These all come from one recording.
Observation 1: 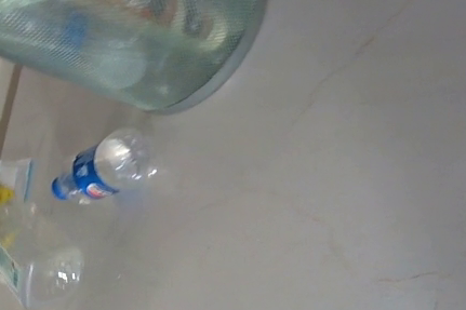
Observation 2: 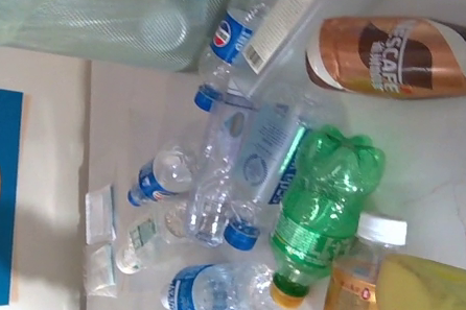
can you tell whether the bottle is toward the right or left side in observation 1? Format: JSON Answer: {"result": "left"}
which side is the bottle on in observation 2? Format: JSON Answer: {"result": "right"}
